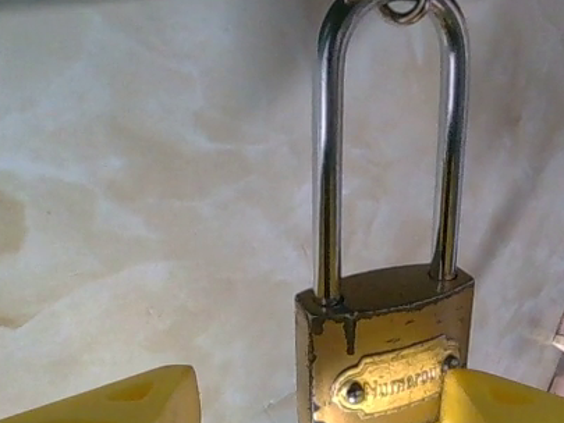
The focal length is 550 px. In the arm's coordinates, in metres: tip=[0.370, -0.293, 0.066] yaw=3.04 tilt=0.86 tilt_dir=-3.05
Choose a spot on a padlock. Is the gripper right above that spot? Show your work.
Padlock: at (382, 333)
Going straight down, the gripper lands at: (320, 394)
Offset right in the image ~ 0.009 m
Offset up in the image ~ 0.010 m
Image right, in the arm's axes = (cos(yaw), sin(yaw)) = (cos(3.04), sin(3.04)) = (-0.995, 0.101)
Image up, in the arm's axes = (-sin(yaw), cos(yaw)) = (-0.101, -0.995)
Move = offset right * image right + offset up * image up = 0.009 * (-0.995, 0.101) + 0.010 * (-0.101, -0.995) = (-0.010, -0.009) m
Goal = tip + move = (0.370, -0.293) + (-0.010, -0.009) = (0.360, -0.302) m
Distance to move = sqrt((-0.010)**2 + (-0.009)**2) = 0.013 m
Lined up (within 0.02 m)? 0.013 < 0.02, so yes
